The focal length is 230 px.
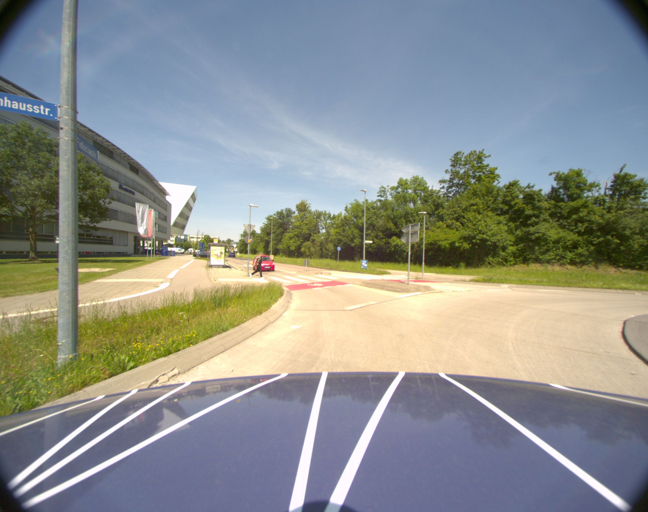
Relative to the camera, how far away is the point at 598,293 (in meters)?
11.8

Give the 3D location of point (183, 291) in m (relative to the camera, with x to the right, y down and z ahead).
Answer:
(-5.97, 1.39, 9.61)

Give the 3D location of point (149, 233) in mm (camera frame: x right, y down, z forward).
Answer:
(-24633, -3561, 31805)

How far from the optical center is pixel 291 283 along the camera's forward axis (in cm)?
1348

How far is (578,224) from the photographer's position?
20.9m

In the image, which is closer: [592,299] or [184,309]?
[184,309]

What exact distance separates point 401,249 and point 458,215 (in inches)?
312

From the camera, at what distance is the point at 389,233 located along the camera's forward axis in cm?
3265

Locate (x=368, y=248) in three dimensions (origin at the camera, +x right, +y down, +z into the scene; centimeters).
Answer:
(755, -171, 3955)

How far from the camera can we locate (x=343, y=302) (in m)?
8.27

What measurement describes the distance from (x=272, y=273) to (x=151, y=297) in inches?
499

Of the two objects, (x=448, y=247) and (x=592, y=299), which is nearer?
(x=592, y=299)

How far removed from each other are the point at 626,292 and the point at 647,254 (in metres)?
13.8

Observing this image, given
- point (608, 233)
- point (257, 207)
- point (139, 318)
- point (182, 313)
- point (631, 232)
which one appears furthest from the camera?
point (608, 233)

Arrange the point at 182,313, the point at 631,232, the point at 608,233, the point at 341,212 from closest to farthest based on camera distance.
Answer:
the point at 182,313 → the point at 631,232 → the point at 608,233 → the point at 341,212

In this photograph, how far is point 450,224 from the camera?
27.5 meters

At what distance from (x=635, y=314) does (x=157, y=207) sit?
2853 inches

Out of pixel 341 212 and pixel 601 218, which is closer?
pixel 601 218

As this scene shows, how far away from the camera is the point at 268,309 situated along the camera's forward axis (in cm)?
624

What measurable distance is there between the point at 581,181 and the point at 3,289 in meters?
39.5

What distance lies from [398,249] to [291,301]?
25669 mm

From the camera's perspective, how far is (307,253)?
55.7 meters

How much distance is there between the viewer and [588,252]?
20.7 metres
